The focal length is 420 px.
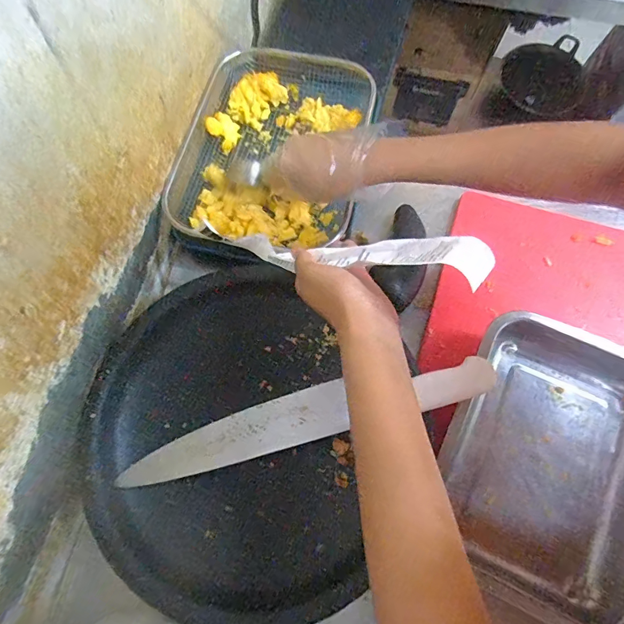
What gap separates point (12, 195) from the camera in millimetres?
271

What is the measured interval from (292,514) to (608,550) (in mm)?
300

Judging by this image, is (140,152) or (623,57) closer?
(140,152)

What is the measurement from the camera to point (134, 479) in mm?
394

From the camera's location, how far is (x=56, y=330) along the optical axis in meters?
0.345

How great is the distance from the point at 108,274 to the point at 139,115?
0.154 m

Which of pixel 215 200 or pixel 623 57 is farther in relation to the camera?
pixel 623 57

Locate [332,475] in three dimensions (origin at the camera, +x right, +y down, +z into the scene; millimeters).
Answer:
(20, 161, 409)

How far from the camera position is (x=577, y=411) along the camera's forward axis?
44.1cm

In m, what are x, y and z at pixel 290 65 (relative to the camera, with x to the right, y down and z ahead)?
(-0.029, -0.327, 0.552)

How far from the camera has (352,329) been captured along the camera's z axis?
301 millimetres

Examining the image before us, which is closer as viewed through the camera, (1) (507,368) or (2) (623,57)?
(1) (507,368)

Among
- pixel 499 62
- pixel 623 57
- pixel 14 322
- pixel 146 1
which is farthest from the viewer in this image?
pixel 499 62

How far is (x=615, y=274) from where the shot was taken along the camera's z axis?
0.494 m

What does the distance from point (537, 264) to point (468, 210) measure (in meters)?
0.107

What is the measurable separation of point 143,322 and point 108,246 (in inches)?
3.64

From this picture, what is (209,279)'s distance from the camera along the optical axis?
17.85 inches

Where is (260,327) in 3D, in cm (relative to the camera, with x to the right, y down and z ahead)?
(-5.7, 1.7, 45.8)

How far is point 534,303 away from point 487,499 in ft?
0.746

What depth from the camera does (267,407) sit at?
0.405 meters

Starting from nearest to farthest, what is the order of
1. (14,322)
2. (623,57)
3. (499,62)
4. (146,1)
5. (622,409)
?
1. (14,322)
2. (146,1)
3. (622,409)
4. (623,57)
5. (499,62)

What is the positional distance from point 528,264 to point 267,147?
0.366 m

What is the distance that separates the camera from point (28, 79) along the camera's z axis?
264mm
